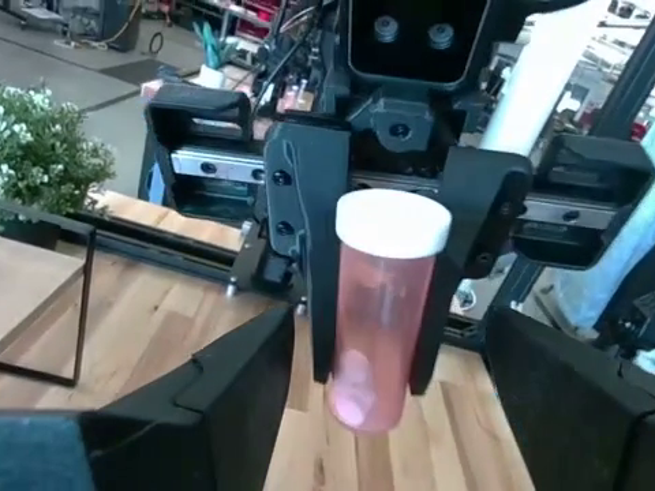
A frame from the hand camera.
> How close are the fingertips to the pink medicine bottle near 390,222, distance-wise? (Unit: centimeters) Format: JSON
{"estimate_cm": 2.6}
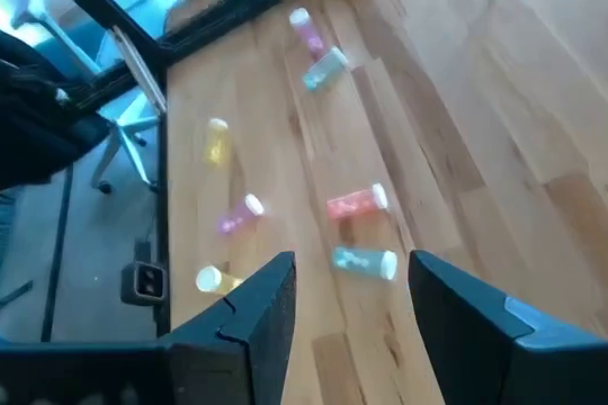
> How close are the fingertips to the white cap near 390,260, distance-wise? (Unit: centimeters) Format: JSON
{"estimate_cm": 26.4}
